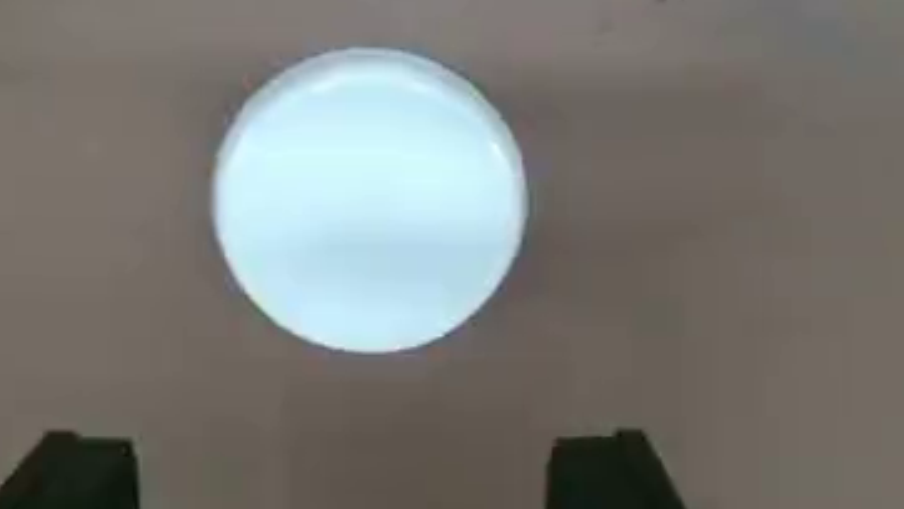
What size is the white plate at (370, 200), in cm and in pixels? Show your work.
Physical size ≈ 17.5 cm
Edges: (213, 200), (525, 200)
Size in the image = 525 - 213 = 312 px
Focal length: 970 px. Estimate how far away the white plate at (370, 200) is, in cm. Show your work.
Depth = focal length · physical size / size in the image = 970 · 17.5 / 312 = 54.4 cm
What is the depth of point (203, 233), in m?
0.58
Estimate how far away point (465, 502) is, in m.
0.61
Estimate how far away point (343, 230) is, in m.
0.54
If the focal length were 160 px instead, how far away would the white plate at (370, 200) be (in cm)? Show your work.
Depth = focal length · physical size / size in the image = 160 · 17.5 / 312 = 9.0 cm
